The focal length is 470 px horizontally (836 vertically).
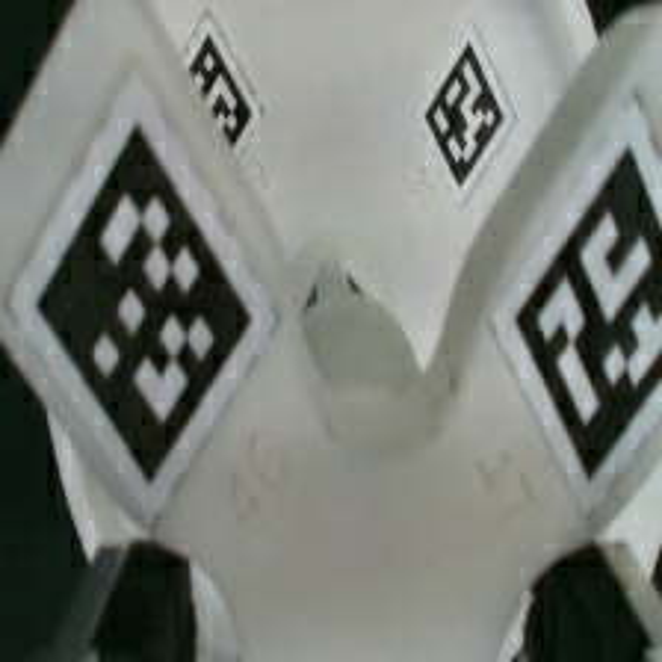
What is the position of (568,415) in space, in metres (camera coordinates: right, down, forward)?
(0.031, 0.007, 0.063)

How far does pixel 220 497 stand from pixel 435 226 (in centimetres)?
12.7

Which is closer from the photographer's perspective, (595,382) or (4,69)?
(595,382)

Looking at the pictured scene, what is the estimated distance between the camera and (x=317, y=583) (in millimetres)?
67

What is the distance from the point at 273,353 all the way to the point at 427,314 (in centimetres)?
12.7

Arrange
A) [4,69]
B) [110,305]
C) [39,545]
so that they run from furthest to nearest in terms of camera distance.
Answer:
[39,545], [4,69], [110,305]

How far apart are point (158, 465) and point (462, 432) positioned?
4.1cm

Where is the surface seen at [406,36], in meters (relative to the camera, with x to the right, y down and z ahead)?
(0.025, -0.057, 0.163)

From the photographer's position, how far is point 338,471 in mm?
64

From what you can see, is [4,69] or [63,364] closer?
[63,364]

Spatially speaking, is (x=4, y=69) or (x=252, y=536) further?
(x=4, y=69)

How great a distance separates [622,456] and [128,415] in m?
0.067

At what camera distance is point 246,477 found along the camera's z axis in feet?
0.212

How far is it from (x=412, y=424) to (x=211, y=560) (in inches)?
1.21

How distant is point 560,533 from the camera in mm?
67

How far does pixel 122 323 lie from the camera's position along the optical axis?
2.38 inches

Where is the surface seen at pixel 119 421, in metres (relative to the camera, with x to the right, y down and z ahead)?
(-0.029, 0.007, 0.062)

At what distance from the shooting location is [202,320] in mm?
61

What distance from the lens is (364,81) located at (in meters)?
0.165

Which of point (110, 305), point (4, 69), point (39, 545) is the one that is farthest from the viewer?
point (39, 545)

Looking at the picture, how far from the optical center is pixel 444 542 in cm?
6.6

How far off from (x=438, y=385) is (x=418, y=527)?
1.2 centimetres

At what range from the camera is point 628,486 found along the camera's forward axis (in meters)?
0.066
